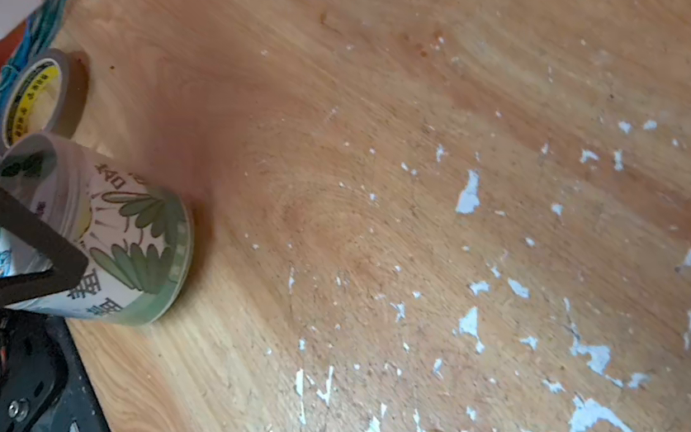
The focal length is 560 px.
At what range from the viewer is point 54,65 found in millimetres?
457

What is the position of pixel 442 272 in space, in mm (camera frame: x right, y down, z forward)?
(41, 23, 250)

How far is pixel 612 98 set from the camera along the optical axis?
235mm

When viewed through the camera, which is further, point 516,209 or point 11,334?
point 11,334

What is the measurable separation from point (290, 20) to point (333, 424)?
22.2 centimetres

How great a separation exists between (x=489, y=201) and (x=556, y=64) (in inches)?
2.48

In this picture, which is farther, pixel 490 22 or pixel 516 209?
pixel 490 22

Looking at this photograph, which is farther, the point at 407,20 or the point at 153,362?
the point at 153,362

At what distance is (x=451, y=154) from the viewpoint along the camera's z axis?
0.264 meters

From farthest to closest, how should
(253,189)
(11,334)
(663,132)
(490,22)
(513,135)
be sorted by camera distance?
(11,334)
(253,189)
(490,22)
(513,135)
(663,132)

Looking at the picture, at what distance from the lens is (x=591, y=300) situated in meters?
0.219

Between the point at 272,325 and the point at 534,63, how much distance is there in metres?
0.173

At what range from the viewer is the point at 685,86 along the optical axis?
0.732ft

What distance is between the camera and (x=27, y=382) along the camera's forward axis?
0.364 metres

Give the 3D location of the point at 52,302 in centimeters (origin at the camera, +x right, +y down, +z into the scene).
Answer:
(-14.8, 4.0, 26.7)

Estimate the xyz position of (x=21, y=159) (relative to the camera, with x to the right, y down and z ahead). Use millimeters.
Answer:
(-171, -28, 276)

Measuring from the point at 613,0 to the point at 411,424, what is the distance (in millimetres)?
189

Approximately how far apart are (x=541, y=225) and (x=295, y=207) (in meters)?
0.126

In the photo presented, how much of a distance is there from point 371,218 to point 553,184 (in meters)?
0.084

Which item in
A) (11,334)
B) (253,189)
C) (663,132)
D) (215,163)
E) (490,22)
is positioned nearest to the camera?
(663,132)

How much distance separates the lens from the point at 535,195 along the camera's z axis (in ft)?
0.786

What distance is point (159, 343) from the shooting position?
32.4 cm

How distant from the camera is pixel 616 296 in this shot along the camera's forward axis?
0.707ft
